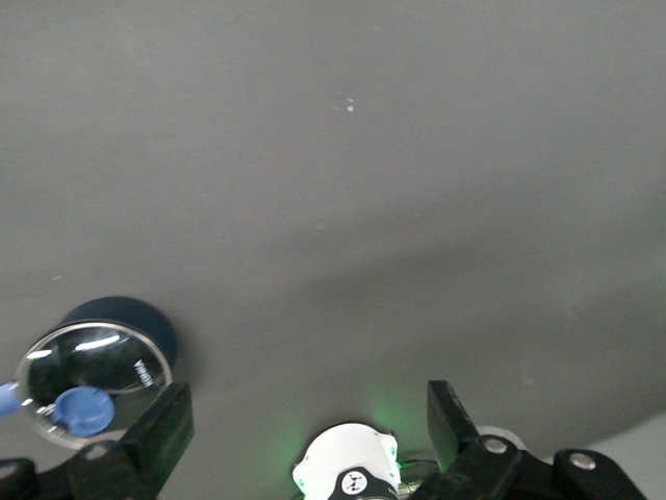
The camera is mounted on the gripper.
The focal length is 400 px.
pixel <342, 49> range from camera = 52 centimeters
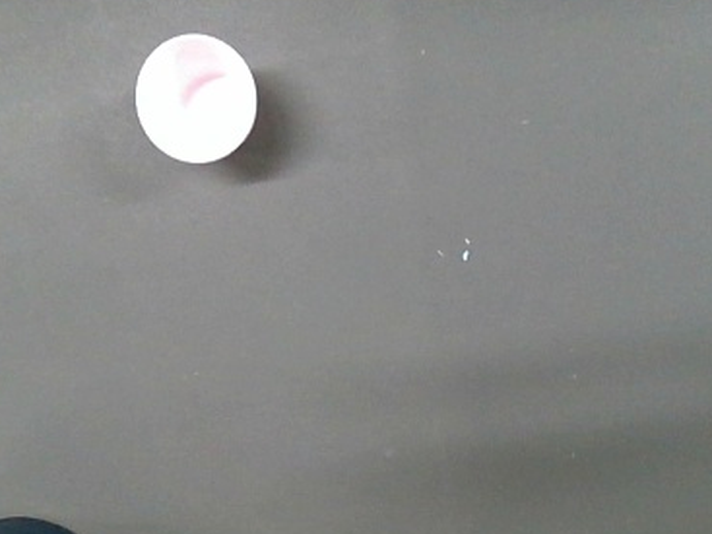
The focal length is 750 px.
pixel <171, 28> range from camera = 56 centimeters
